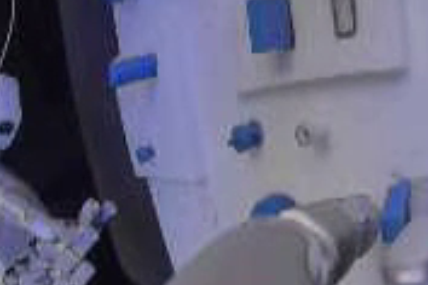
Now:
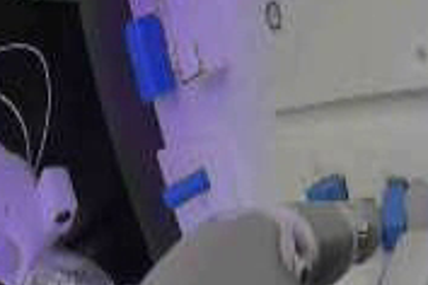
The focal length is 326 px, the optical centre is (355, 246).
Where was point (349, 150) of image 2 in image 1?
out of view
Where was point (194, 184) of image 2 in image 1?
[141, 67]
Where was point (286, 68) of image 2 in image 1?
out of view
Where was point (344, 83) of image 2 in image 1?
out of view
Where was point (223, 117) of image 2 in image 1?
out of view
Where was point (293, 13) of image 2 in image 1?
out of view
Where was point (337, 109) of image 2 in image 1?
out of view
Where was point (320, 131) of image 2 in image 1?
out of view
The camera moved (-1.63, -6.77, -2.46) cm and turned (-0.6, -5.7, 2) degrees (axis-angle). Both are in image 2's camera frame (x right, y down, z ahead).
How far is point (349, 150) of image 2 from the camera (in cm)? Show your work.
Match in image 1: out of view, so can't triangulate
Depth ~ 15.3 cm
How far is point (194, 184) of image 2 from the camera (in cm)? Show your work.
Match in image 1: (141, 67)
Lens distortion: too large to triangulate
Depth ~ 23.7 cm
